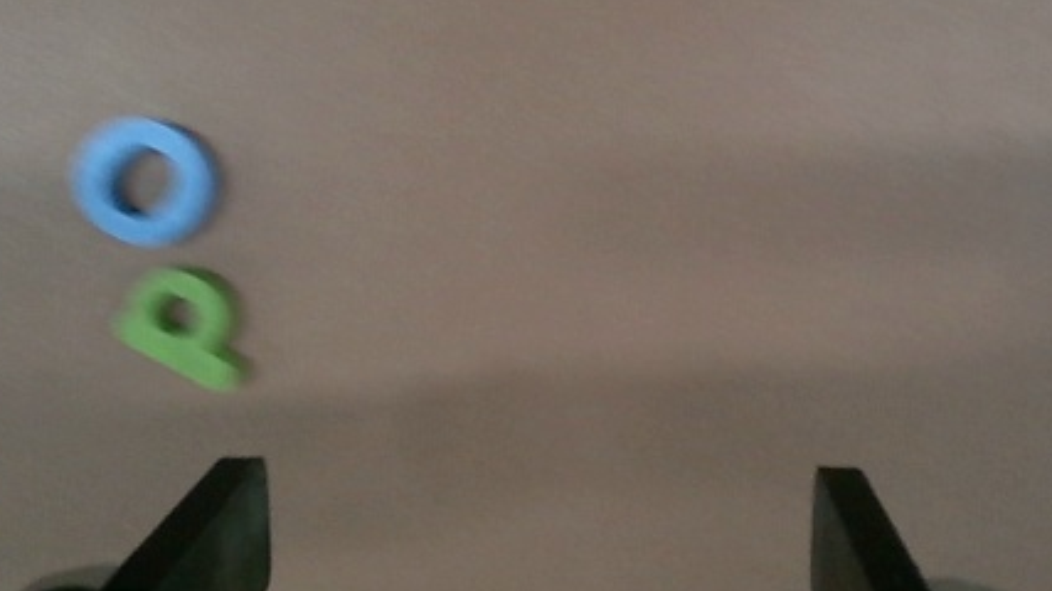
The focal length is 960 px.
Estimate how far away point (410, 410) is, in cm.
25.8
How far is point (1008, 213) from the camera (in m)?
0.272
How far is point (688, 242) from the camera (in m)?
0.264
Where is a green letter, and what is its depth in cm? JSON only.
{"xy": [183, 326], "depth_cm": 25.2}
